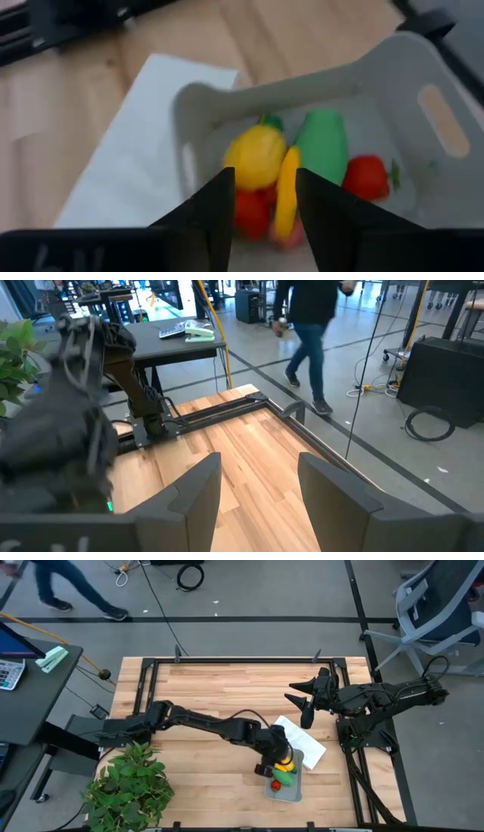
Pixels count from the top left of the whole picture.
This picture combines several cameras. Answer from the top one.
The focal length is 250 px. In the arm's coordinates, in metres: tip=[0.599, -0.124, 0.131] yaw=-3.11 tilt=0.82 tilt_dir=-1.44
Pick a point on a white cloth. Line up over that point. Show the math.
White cloth: at (136, 143)
Spot straight below the gripper: (269, 215)
Gap right in the picture ≈ -0.133 m
Gap up in the picture ≈ 0.075 m
Picture right, in the arm's axes = (cos(yaw), sin(yaw)) = (cos(-3.11), sin(-3.11)) = (-1.000, -0.032)
Picture up, in the arm's axes = (-sin(yaw), cos(yaw)) = (0.032, -1.000)
Move = gap right × picture right + gap up × picture up = -0.133 × (-1.000, -0.032) + 0.075 × (0.032, -1.000) = (0.135, -0.071) m
Target = tip + move = (0.599, -0.124) + (0.135, -0.071) = (0.734, -0.195) m
Length of the move = √(0.135² + (-0.071)²) = 0.153 m
Lined up before the move (within 0.02 m)? 0.153 ≥ 0.02, so no
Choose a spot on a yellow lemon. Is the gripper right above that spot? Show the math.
Yellow lemon: at (256, 154)
Spot straight below the gripper: (269, 215)
Gap right in the picture ≈ -0.009 m
Gap up in the picture ≈ 0.042 m
Picture right, in the arm's axes = (cos(yaw), sin(yaw)) = (cos(-3.11), sin(-3.11)) = (-1.000, -0.032)
Picture up, in the arm's axes = (-sin(yaw), cos(yaw)) = (0.032, -1.000)
Move = gap right × picture right + gap up × picture up = -0.009 × (-1.000, -0.032) + 0.042 × (0.032, -1.000) = (0.010, -0.042) m
Target = tip + move = (0.599, -0.124) + (0.010, -0.042) = (0.609, -0.166) m
Length of the move = √(0.010² + (-0.042)²) = 0.043 m
Lined up (within 0.02 m)? 0.043 ≥ 0.02, so no
